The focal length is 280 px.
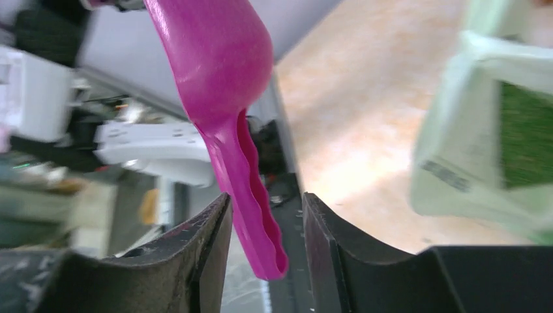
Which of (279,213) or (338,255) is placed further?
(279,213)

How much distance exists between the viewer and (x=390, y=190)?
1.328 ft

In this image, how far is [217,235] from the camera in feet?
0.366

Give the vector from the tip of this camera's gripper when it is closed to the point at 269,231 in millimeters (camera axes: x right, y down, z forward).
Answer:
(-1, 26, 30)

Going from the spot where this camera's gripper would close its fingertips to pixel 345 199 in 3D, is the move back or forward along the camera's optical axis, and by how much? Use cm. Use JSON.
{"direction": "forward", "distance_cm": 30.4}

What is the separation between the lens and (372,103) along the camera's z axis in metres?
0.471

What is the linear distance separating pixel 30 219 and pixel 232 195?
14.635 ft

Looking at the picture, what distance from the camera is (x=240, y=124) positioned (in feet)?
0.518

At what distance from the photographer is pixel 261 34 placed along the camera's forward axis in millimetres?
139

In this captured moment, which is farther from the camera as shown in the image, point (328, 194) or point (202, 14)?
point (328, 194)

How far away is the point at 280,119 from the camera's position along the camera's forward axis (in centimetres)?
63.7

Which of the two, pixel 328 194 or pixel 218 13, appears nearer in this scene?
pixel 218 13

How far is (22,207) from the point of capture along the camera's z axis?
338.2 centimetres

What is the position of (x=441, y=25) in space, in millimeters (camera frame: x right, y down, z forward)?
(248, -200, 421)

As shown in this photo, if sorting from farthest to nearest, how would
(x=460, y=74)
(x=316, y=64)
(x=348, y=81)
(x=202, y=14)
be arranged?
(x=316, y=64), (x=348, y=81), (x=460, y=74), (x=202, y=14)

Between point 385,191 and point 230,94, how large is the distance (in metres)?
0.333

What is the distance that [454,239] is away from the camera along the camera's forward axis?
33.1 cm

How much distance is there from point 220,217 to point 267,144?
0.498 meters

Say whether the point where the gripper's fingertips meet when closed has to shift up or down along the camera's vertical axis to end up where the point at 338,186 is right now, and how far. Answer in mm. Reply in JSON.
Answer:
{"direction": "down", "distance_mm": 26}

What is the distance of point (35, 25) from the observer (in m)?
0.265

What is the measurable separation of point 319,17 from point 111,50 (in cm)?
49.1

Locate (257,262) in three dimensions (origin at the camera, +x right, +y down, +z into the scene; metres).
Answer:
(-0.012, 0.067, 0.182)

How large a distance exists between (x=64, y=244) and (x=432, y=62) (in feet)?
13.797

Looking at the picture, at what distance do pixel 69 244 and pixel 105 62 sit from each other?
352.7 centimetres

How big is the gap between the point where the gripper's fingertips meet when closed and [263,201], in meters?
0.025

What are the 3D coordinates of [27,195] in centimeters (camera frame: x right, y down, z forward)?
(-307.3, 45.4, 343.7)

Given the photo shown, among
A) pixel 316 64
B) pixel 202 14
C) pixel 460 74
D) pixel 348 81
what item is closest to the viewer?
pixel 202 14
